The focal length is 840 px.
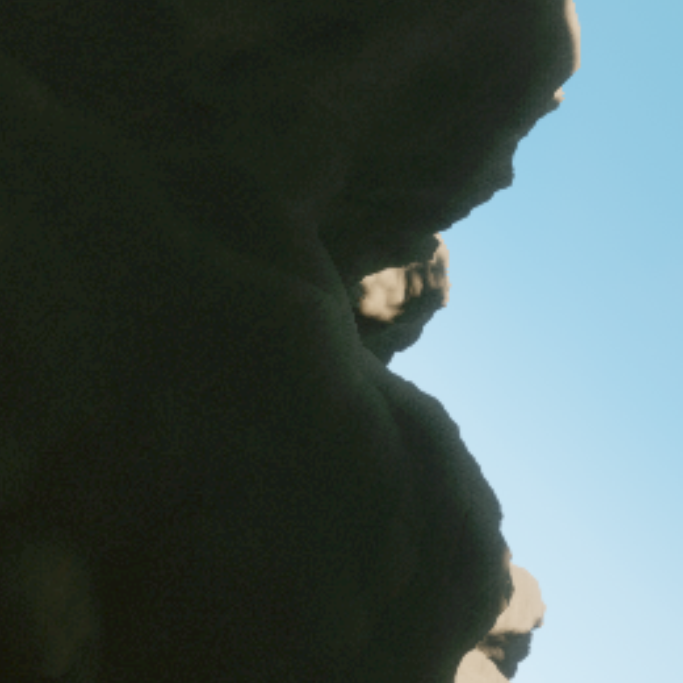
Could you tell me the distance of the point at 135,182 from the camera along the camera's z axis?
28.5 meters

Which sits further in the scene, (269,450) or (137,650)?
(269,450)

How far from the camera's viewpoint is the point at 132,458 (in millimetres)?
28137

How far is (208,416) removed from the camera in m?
30.5

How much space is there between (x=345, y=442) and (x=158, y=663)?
11225mm

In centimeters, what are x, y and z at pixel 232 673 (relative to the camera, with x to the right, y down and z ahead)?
(-357, 1068, 2653)

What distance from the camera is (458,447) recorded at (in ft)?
132

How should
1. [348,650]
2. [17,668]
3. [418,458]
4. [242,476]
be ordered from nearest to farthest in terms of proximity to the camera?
[17,668], [348,650], [242,476], [418,458]

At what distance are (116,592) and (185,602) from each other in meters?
2.24

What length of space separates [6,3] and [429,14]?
15.5 meters

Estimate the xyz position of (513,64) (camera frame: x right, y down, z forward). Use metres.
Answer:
(7.89, -12.90, 40.20)

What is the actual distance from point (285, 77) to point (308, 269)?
310 inches

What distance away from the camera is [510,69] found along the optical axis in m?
40.3

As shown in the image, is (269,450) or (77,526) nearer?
(77,526)

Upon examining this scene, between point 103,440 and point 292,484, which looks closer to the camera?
point 103,440

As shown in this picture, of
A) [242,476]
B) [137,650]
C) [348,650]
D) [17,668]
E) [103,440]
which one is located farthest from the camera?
[242,476]

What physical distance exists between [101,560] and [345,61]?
1983 centimetres

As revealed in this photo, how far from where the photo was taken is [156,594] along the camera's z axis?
88.0ft

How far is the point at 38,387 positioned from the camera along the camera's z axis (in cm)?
2430

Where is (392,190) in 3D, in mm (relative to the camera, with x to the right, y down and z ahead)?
(2363, -7342, 41558)

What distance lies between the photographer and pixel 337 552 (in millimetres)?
29873

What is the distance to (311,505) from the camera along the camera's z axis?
3057 centimetres

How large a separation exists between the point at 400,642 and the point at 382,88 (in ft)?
74.5
